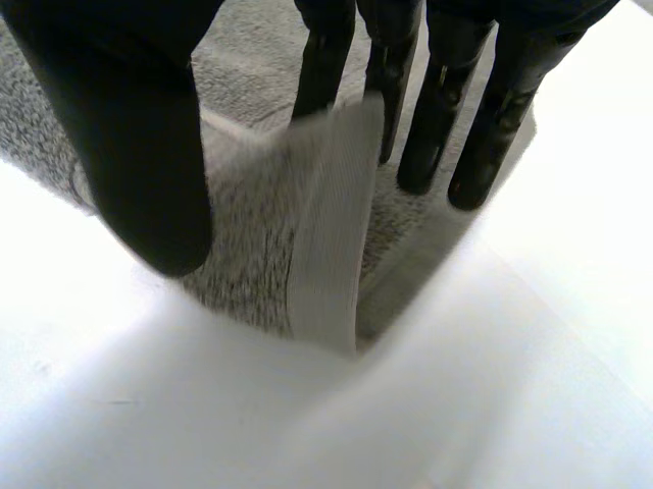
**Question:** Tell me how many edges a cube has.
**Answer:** A cube has twelve edges.

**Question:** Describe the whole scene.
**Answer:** A black robotic hand reaches down from the top of the view over a grey, towel-like cloth. The cloth has a paler, smoother band along its edge and rests on a bright white surface.

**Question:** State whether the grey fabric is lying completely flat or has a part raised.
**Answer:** Part of it is raised.

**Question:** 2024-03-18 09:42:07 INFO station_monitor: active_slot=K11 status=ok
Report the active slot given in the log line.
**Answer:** K11

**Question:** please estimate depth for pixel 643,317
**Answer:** 8.4 in

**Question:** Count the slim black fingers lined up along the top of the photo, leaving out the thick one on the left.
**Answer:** There are four slim black fingers along the top.

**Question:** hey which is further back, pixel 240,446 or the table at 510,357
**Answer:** the table at 510,357

